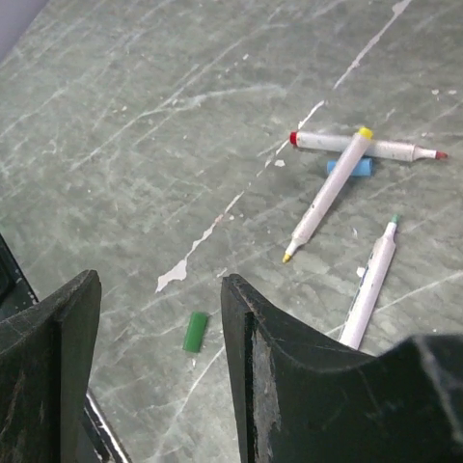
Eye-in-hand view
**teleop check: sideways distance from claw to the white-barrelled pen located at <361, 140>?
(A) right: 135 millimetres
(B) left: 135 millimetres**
(A)

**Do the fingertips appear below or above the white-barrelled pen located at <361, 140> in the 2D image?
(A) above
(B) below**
(B)

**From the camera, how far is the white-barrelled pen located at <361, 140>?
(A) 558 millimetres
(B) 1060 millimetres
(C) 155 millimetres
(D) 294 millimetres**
(D)

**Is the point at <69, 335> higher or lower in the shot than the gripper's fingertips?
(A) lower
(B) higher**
(A)

